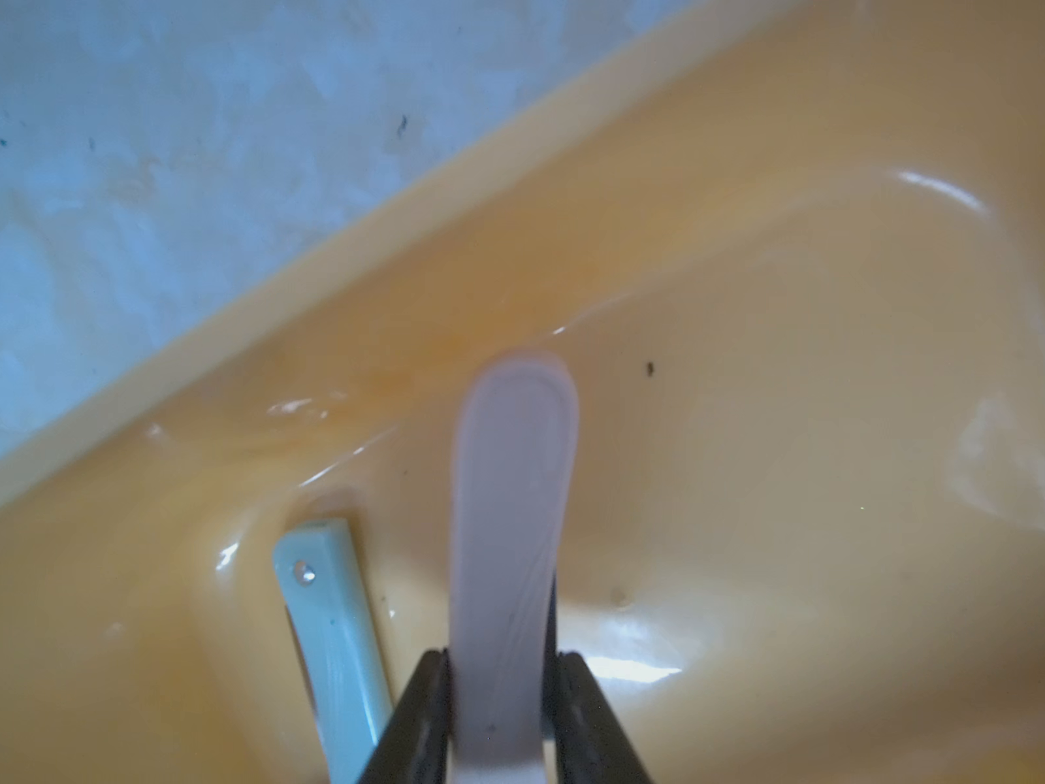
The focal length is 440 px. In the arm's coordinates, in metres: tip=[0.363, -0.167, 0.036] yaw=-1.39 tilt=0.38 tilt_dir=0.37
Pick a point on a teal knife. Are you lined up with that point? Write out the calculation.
Teal knife: at (331, 632)
Spot straight below the gripper: (484, 656)
Offset right in the picture ~ -0.041 m
Offset up in the picture ~ -0.006 m (measured in the arm's xy plane; from this camera angle, the point appears above the landing spot)
Picture right, in the arm's axes = (cos(yaw), sin(yaw)) = (cos(-1.39), sin(-1.39)) = (0.180, -0.984)
Picture up, in the arm's axes = (-sin(yaw), cos(yaw)) = (0.984, 0.180)
Move = offset right * picture right + offset up * picture up = -0.041 * (0.180, -0.984) + (-0.006) * (0.984, 0.180) = (-0.013, 0.039) m
New position = tip + move = (0.363, -0.167) + (-0.013, 0.039) = (0.350, -0.128) m
Distance to move = sqrt((-0.013)**2 + 0.039**2) = 0.041 m
Lined up (within 0.02 m)? 0.041 >= 0.02, so no
